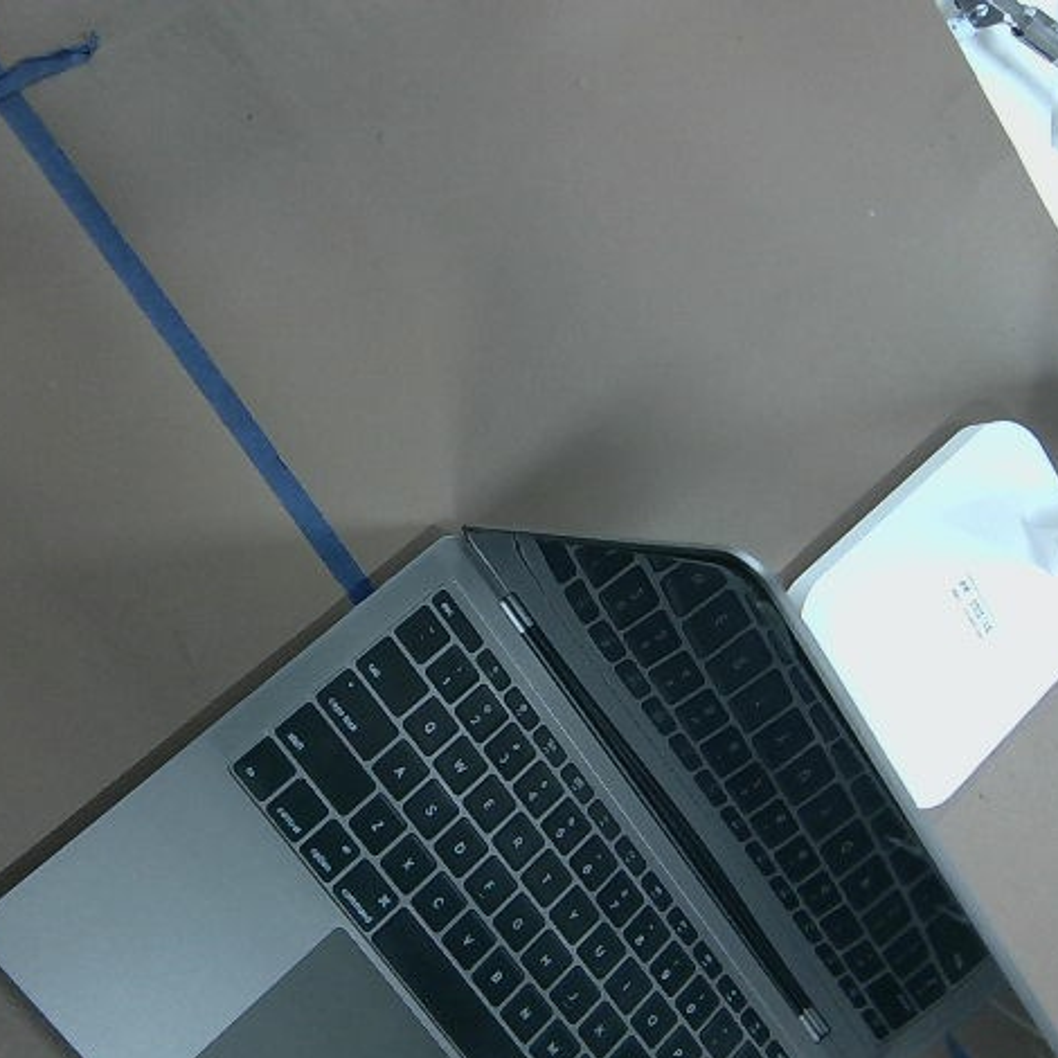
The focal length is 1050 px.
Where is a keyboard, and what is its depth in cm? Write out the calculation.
Pixel: (467, 845)
Edge pixels: (412, 994), (625, 831)
Size in the image = sqrt((625 - 412)^2 + (994 - 831)^2) = 268 px
Real size ≈ 10.3 cm
Depth = focal length * real size / size in the image = 1050 * 10.3 / 268 = 40.4 cm
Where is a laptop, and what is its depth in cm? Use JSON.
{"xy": [557, 820], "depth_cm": 40.7}
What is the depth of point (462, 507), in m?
0.407
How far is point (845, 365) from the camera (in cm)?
47.7
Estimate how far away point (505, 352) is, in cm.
41.7
